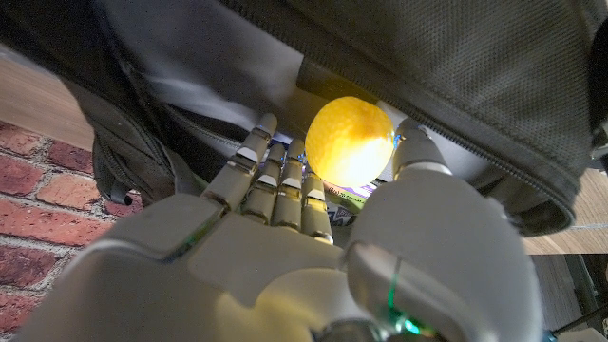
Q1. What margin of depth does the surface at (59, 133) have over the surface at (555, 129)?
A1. 32.0 cm

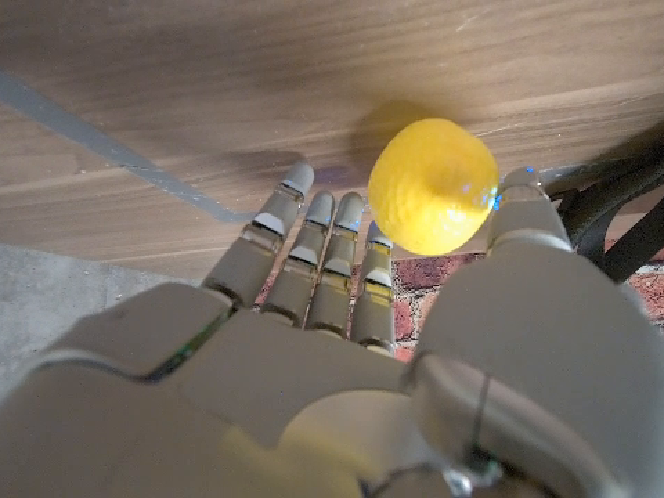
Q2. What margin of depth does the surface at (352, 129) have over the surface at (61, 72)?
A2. 3.5 cm

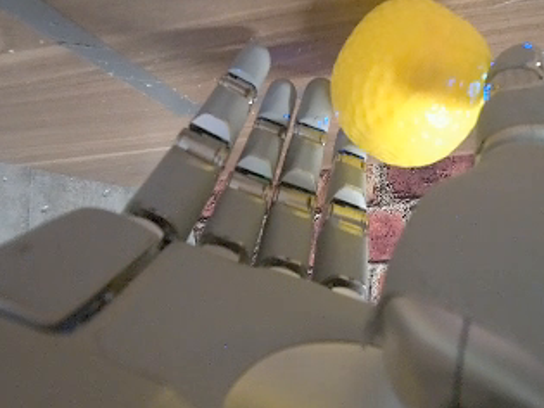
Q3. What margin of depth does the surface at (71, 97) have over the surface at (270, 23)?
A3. 7.7 cm

